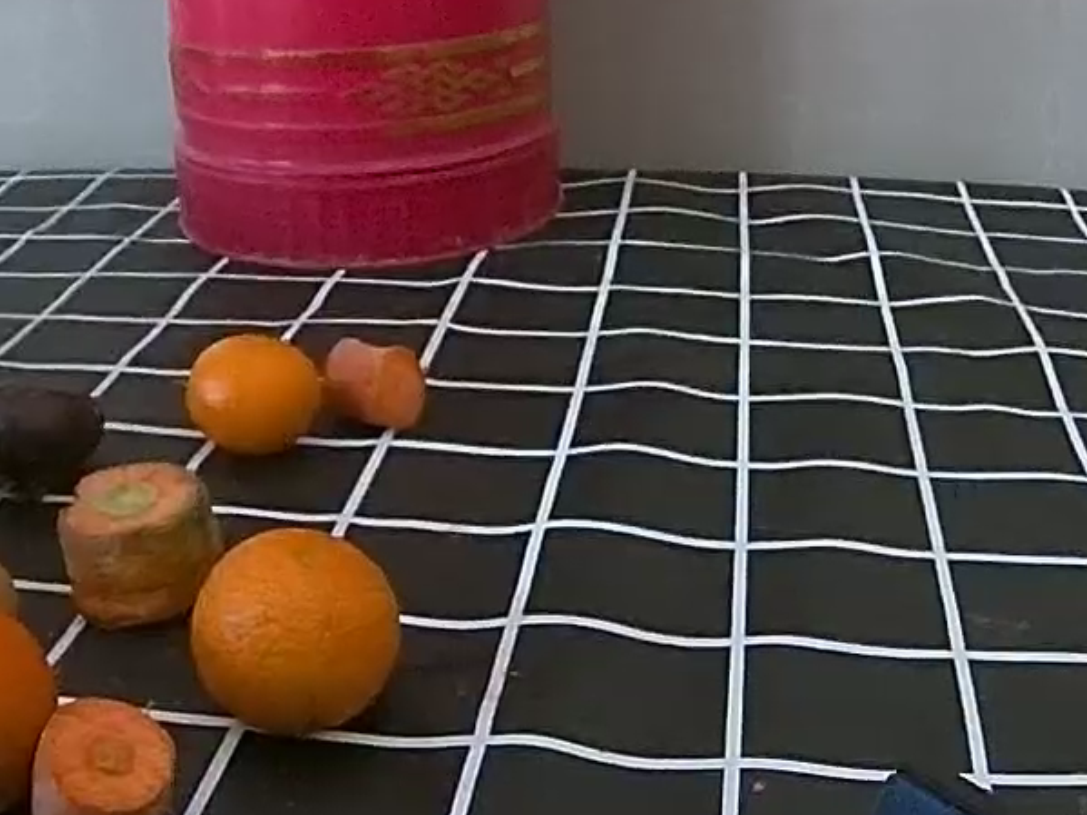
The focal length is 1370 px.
please estimate depth for the small orange near column 296, row 628
(in centimetres) -> 23.6
What's the grasp width for the small orange near column 296, row 628? (in centimetres) -> 3.8
